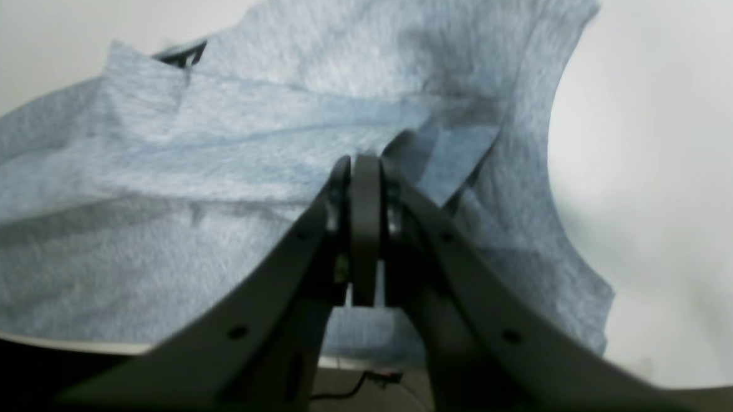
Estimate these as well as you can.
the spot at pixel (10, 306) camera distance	21.8 cm
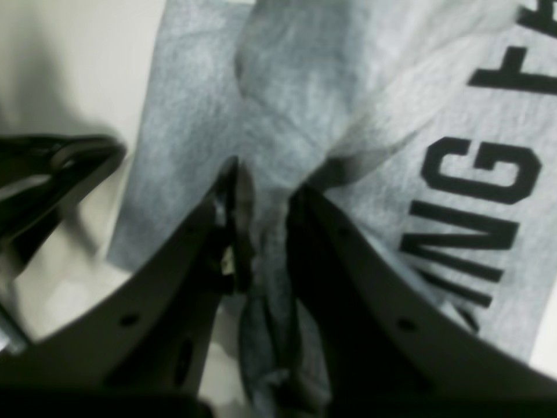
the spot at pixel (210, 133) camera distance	18.3 cm
